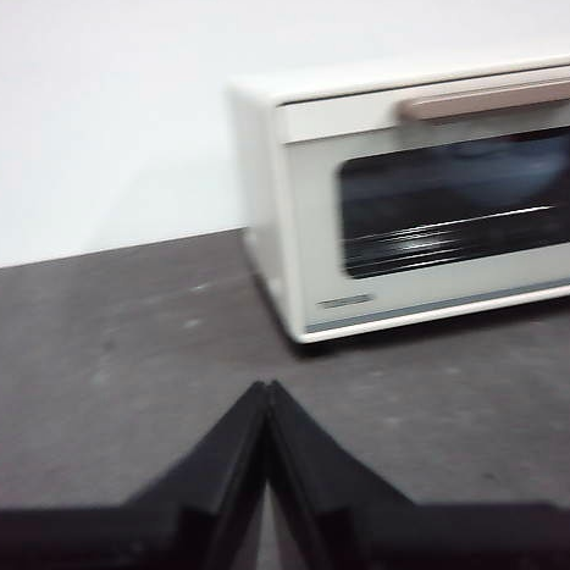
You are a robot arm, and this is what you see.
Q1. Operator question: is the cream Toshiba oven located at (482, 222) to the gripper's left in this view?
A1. No.

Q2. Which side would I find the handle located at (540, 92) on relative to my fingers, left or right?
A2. Right.

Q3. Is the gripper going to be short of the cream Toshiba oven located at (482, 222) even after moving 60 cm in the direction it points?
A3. No.

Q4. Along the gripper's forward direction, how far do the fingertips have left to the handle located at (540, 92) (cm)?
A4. 26.4 cm.

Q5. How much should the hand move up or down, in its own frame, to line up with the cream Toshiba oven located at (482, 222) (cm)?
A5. 2.7 cm down.

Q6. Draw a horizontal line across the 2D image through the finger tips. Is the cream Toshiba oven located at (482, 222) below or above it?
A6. Above.

